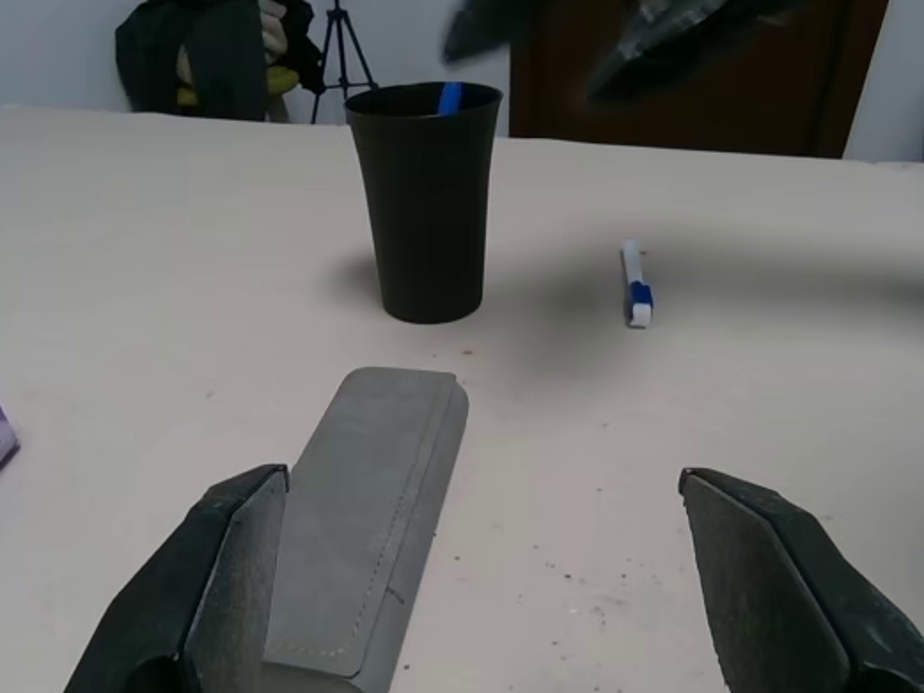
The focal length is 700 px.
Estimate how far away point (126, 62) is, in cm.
156.2
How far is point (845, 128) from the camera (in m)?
1.97
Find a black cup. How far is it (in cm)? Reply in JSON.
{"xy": [422, 201], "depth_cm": 34.6}
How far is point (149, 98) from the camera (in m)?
1.59
